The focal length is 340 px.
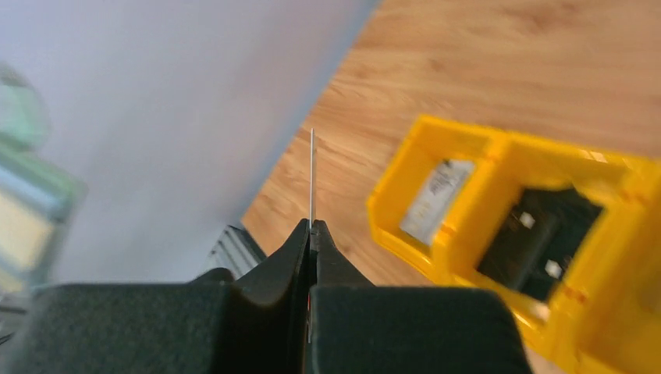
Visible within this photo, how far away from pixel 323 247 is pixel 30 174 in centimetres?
18.2

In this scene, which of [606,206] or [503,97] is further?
[503,97]

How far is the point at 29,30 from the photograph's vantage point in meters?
0.532

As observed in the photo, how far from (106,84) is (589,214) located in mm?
752

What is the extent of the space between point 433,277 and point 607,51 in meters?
0.336

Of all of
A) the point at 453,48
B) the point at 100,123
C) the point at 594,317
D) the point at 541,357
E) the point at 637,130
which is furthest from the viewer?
the point at 100,123

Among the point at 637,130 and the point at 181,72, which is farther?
the point at 181,72

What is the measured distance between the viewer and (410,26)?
67.9 cm

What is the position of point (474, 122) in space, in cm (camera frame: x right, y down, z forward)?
(20.5, -9.1, 47.7)

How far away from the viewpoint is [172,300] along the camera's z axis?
3.3 cm

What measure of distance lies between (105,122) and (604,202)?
0.765 metres

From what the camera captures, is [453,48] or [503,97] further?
[453,48]

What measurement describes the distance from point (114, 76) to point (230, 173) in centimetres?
29.6

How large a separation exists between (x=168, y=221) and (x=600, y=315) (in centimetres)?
75.0

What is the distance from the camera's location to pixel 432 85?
1.852 feet

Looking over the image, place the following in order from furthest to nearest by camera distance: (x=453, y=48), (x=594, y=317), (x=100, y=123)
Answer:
1. (x=100, y=123)
2. (x=453, y=48)
3. (x=594, y=317)

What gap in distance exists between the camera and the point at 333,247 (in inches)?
4.32

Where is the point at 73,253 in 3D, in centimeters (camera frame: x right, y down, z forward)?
(-51.6, 13.3, 66.4)

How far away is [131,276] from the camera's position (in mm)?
739

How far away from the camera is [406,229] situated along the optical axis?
46.2cm

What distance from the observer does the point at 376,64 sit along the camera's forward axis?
702 millimetres

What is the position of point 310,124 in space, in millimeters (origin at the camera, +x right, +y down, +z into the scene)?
(-47, -145, 778)

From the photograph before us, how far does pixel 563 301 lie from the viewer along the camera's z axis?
0.257 meters
